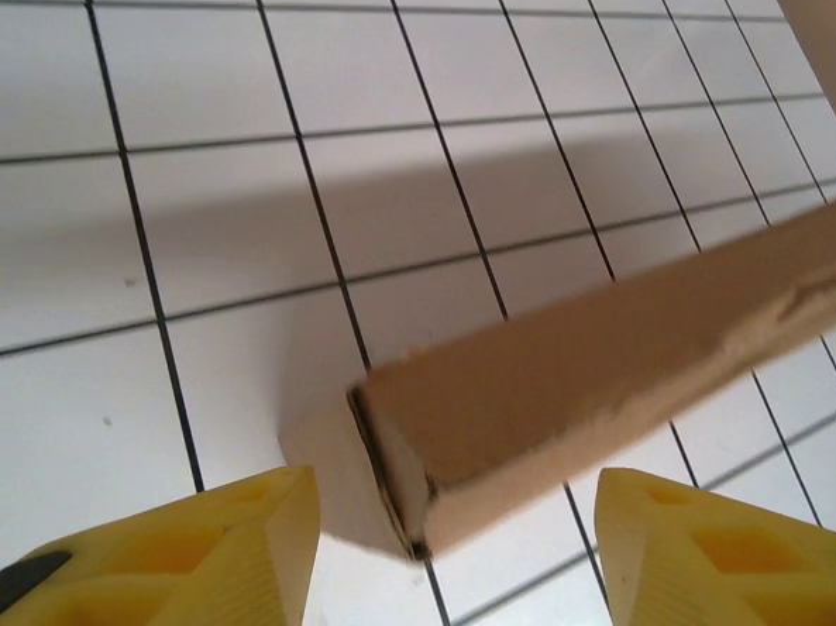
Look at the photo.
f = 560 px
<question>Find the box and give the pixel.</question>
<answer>(606, 358)</answer>
